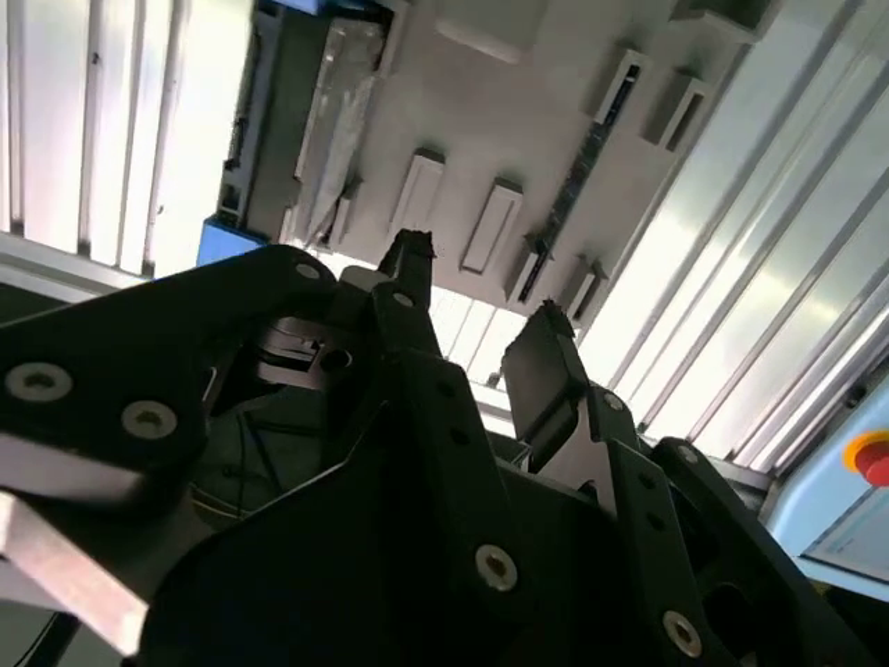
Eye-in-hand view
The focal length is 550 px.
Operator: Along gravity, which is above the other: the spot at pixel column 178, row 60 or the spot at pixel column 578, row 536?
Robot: the spot at pixel column 578, row 536
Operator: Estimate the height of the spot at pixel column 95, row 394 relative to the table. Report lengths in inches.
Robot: roughly 10.8 in
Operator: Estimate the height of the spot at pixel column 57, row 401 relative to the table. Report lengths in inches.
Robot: roughly 10.9 in
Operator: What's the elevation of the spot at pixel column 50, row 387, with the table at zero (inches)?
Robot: roughly 10.8 in
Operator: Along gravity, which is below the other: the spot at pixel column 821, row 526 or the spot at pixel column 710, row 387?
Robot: the spot at pixel column 710, row 387
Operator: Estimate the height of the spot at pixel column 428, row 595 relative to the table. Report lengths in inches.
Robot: roughly 11.2 in
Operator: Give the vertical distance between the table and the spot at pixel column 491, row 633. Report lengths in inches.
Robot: roughly 11.4 in
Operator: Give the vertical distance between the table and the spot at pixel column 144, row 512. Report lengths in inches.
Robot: roughly 11.1 in
